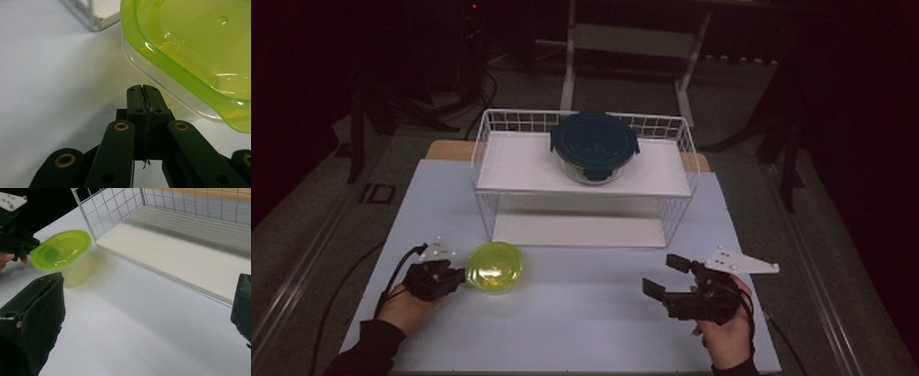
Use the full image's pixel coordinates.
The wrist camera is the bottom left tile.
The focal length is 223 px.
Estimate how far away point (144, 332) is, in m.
0.29
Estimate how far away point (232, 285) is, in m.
0.29
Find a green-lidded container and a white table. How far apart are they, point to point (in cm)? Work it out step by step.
Green-lidded container: pixel (62, 252), depth: about 41.1 cm
White table: pixel (135, 337), depth: about 28.5 cm
Gap across the image: about 17.7 cm
Depth gap = 41.1 - 28.5 = 12.6 cm
Total distance = sqrt(gap across the image^2 + depth gap^2) = sqrt(17.7^2 + 12.6^2) = 21.7 cm
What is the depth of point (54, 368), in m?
0.28
